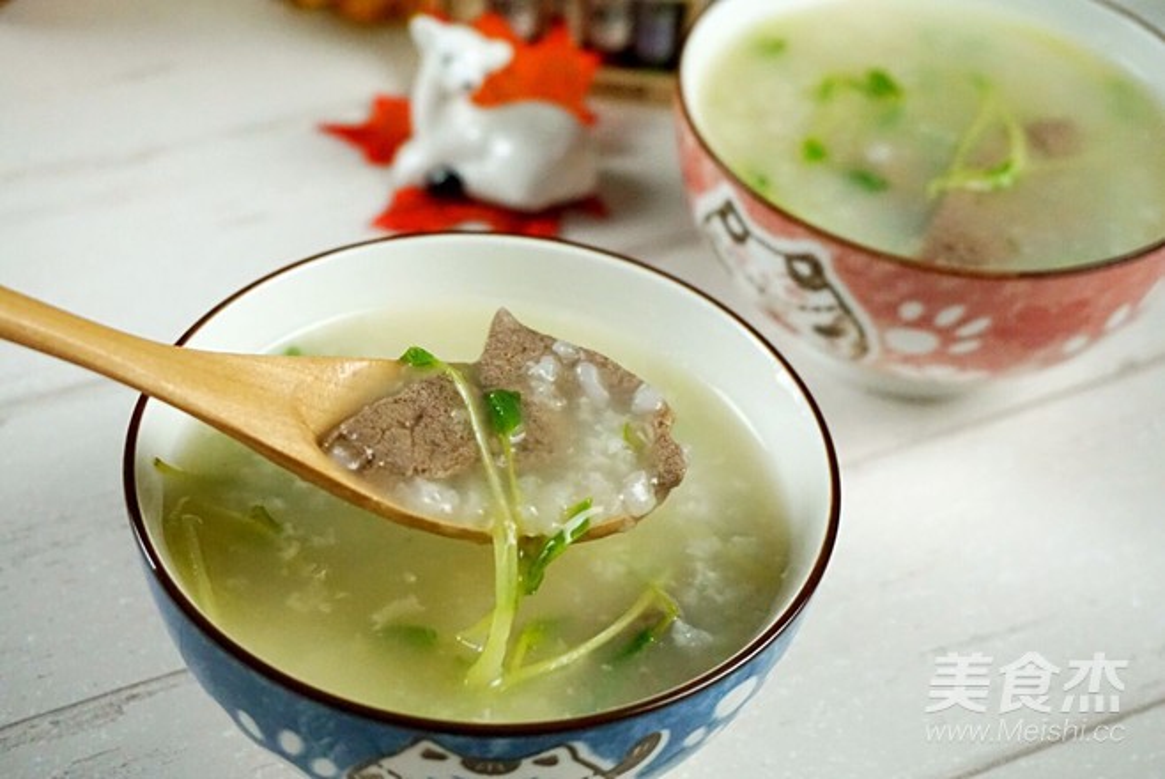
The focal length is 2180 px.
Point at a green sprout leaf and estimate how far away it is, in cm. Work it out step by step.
Pixel: (972, 144)
Edge pixels: (935, 195), (1013, 114)
Span in pixels = √((1013 − 935)² + (195 − 114)²) = 112 px
Physical span ≈ 2.4 cm
Distance from the camera = focal length × physical span ÷ span in pixels = 2180 × 2.4 ÷ 112 = 46.7 cm
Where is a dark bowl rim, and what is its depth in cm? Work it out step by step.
Pixel: (489, 726)
Edge pixels: (138, 540), (834, 540)
Span in pixels = 834 − 138 = 696 px
Physical span ≈ 10.7 cm
Distance from the camera = focal length × physical span ÷ span in pixels = 2180 × 10.7 ÷ 696 = 33.5 cm
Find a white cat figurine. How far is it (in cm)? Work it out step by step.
Pixel: (487, 133)
Edge pixels: (409, 32), (579, 199)
Span in pixels = √((579 − 409)² + (199 − 32)²) = 238 px
Physical span ≈ 5.4 cm
Distance from the camera = focal length × physical span ÷ span in pixels = 2180 × 5.4 ÷ 238 = 49.5 cm
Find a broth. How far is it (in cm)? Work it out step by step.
Pixel: (443, 588)
Edge pixels: (167, 551), (783, 562)
Span in pixels = √((783 − 167)² + (562 − 551)²) = 616 px
Physical span ≈ 10.5 cm
Distance from the camera = focal length × physical span ÷ span in pixels = 2180 × 10.5 ÷ 616 = 37.2 cm
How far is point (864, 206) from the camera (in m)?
0.45
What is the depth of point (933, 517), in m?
0.43
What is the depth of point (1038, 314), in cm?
41.7
